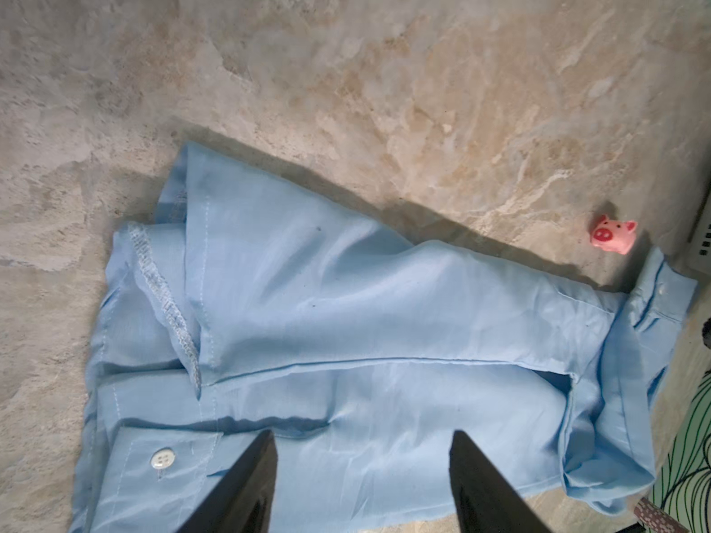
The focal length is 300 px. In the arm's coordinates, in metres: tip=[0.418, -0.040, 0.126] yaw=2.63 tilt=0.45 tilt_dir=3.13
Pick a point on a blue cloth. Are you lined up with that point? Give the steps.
Blue cloth: at (280, 318)
Spot straight below the gripper: (291, 315)
Offset right in the image ≈ -0.007 m
Offset up in the image ≈ -0.002 m
Image right, in the arm's axes = (cos(yaw), sin(yaw)) = (cos(2.63), sin(2.63)) = (-0.872, 0.490)
Image up, in the arm's axes = (-sin(yaw), cos(yaw)) = (-0.490, -0.872)
Move = offset right × image right + offset up × image up = -0.007 × (-0.872, 0.490) + (-0.002) × (-0.490, -0.872) = (0.007, -0.002) m
Target = tip + move = (0.418, -0.040) + (0.007, -0.002) = (0.425, -0.042) m
Length of the move = √(0.007² + (-0.002)²) = 0.007 m
Lined up (within 0.02 m)? 0.007 < 0.02, so yes
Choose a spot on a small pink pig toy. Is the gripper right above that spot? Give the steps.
Small pink pig toy: at (612, 236)
Spot straight below the gripper: (291, 315)
Offset right in the image ≈ 0.310 m
Offset up in the image ≈ 0.030 m
Image right, in the arm's axes = (cos(yaw), sin(yaw)) = (cos(2.63), sin(2.63)) = (-0.872, 0.490)
Image up, in the arm's axes = (-sin(yaw), cos(yaw)) = (-0.490, -0.872)
Move = offset right × image right + offset up × image up = 0.310 × (-0.872, 0.490) + 0.030 × (-0.490, -0.872) = (-0.285, 0.126) m
Target = tip + move = (0.418, -0.040) + (-0.285, 0.126) = (0.133, 0.086) m
Length of the move = √((-0.285)² + 0.126²) = 0.312 m
Lined up (within 0.02 m)? 0.312 ≥ 0.02, so no
